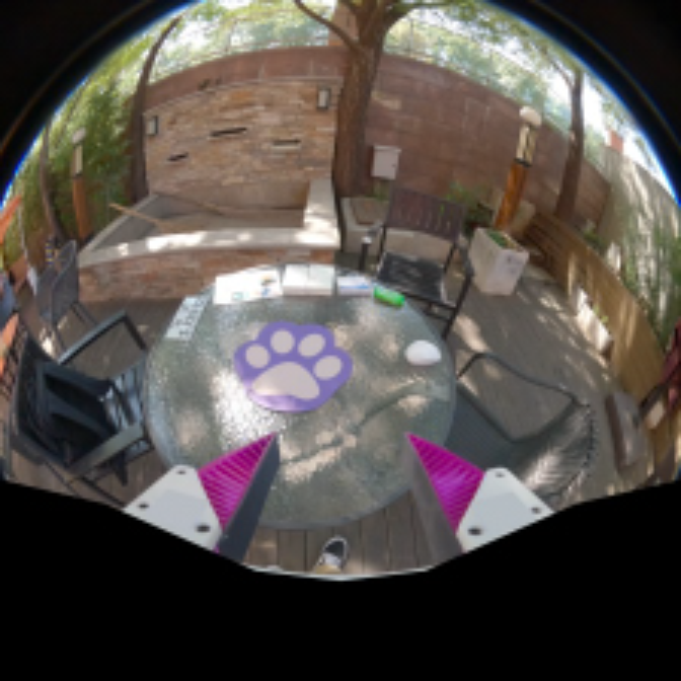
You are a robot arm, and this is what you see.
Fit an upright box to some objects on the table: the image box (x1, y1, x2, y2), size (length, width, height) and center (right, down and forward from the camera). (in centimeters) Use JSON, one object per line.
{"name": "white computer mouse", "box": [404, 340, 441, 365], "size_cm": [9.4, 5.2, 3.3], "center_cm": [20.7, 3.6, 64.4]}

